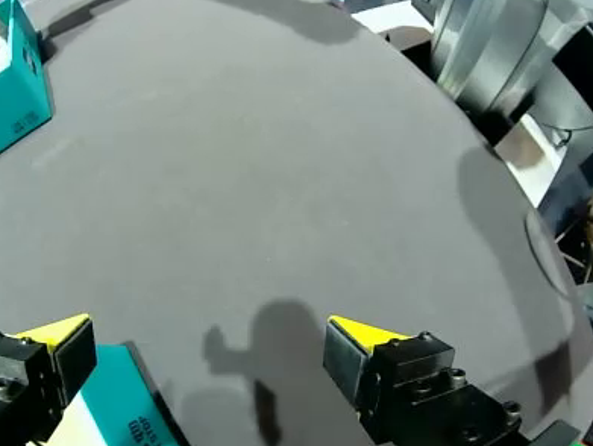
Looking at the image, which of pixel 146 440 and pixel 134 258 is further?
pixel 134 258

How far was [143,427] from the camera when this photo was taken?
0.227 metres

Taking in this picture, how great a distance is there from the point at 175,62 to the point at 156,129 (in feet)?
0.483

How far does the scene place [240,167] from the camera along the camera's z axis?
40.4cm

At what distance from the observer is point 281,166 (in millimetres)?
411

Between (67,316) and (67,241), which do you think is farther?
(67,241)

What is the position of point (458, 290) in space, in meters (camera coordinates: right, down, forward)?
(0.218, 0.088, 0.378)

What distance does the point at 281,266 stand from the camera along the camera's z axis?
36.5 centimetres

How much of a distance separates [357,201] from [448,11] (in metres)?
0.704

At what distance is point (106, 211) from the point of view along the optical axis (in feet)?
1.183

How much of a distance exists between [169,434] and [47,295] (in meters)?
0.232

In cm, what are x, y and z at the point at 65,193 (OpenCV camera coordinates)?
(-31.7, -3.9, 36.1)

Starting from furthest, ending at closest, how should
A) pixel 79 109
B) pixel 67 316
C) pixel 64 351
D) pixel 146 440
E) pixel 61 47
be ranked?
1. pixel 61 47
2. pixel 79 109
3. pixel 67 316
4. pixel 146 440
5. pixel 64 351

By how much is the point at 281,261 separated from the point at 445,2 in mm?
834

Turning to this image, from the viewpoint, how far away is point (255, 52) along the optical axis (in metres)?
0.488

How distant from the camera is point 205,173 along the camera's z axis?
0.396 m

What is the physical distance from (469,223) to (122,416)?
1.540 feet

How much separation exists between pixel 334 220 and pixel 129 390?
0.298m

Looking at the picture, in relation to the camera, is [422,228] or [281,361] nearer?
[281,361]

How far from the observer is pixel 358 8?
187.9 cm

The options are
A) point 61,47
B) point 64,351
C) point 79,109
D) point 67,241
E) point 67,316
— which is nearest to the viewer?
point 64,351

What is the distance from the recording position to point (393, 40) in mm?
888

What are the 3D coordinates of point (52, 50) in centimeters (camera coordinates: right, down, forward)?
(-50.4, -37.6, 46.5)
